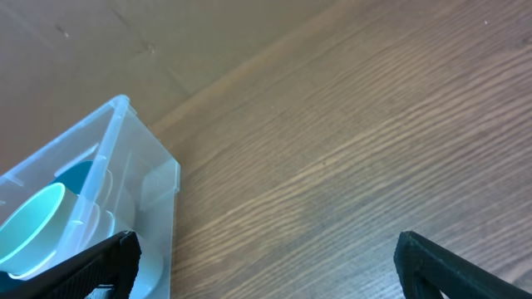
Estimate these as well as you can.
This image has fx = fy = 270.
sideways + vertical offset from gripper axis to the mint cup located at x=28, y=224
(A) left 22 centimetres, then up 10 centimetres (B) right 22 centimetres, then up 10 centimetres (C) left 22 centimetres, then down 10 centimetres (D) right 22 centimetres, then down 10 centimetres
C

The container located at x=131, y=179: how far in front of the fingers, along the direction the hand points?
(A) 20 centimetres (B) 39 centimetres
A

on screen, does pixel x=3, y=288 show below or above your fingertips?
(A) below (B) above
A

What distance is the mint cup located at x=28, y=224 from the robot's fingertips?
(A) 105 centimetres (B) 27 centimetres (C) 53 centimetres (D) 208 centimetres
B

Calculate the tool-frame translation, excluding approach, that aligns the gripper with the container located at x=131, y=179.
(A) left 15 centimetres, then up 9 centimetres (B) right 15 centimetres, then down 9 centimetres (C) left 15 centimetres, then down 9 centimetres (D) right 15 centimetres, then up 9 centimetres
C

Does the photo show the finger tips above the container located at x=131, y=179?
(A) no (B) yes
A

